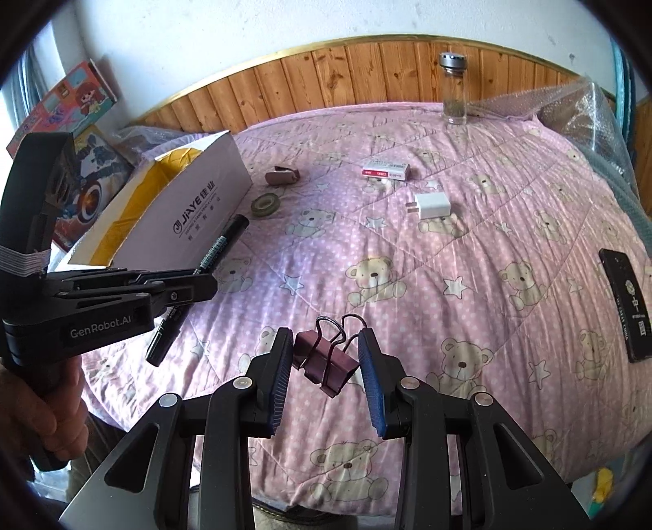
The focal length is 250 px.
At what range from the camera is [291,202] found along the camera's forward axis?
0.38m

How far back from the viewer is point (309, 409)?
0.626ft

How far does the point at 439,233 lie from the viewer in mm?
277

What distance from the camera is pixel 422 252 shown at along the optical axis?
0.27 m

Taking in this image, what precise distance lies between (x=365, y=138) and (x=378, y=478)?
0.56 m

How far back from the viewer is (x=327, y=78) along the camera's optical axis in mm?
553

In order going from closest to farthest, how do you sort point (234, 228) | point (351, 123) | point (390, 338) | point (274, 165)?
point (234, 228), point (390, 338), point (274, 165), point (351, 123)

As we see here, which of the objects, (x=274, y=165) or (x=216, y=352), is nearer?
(x=216, y=352)

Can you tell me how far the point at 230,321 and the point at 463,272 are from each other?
0.26 m

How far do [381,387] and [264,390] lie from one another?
3.9 centimetres

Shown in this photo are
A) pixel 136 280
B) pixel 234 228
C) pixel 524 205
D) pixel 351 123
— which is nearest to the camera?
pixel 136 280

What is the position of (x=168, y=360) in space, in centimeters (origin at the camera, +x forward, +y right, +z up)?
(24.7, -18.6, -10.9)

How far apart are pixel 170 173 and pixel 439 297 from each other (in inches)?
22.12

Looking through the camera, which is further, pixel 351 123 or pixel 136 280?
pixel 351 123

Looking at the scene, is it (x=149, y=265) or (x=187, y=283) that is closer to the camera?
(x=187, y=283)

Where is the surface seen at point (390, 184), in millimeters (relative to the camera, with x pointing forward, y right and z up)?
(356, 103, 130)

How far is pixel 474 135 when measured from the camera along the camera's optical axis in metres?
0.43

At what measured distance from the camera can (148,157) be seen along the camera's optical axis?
686mm

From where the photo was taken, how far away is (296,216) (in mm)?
354

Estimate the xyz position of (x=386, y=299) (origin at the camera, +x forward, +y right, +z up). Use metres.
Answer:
(0.241, 0.063, -0.029)

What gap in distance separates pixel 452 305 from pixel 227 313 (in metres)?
0.24

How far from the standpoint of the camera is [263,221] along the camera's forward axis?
36.6 cm

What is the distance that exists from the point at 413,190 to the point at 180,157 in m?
0.44
